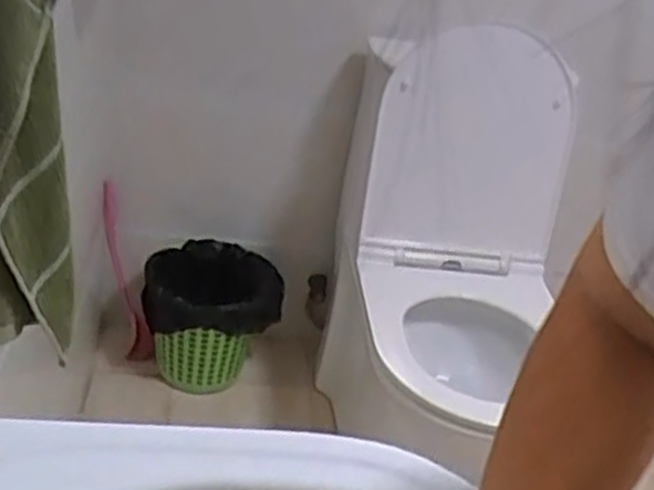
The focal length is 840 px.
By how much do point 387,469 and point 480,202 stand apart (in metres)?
1.075

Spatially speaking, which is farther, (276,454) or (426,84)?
(426,84)

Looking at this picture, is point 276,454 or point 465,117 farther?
point 465,117

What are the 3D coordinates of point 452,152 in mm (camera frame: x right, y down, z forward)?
(222, -165, 1502)

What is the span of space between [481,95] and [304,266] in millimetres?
707

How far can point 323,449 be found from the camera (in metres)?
0.536

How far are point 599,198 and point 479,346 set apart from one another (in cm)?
35.3

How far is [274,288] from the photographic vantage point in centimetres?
173.2

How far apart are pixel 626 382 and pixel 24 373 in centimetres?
152.7

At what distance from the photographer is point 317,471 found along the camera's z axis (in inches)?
20.59

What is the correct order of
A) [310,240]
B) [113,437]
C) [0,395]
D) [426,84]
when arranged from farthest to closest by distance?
1. [310,240]
2. [0,395]
3. [426,84]
4. [113,437]

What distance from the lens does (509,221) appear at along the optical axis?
1.572m

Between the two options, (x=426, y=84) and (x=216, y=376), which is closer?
(x=426, y=84)

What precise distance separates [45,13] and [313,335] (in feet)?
4.909

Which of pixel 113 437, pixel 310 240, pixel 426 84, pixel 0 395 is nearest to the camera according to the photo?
pixel 113 437

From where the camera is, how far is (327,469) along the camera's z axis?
0.527 m

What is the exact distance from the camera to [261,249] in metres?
1.920

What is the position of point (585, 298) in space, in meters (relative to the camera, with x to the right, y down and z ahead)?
(0.128, 0.026, 0.420)

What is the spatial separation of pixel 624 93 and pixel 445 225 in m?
0.396

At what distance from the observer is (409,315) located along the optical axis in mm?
1474

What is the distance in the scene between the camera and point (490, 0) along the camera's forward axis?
141.0cm

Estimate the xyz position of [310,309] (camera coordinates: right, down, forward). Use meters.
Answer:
(-0.037, 0.144, 1.885)

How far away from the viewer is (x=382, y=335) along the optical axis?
5.070 ft
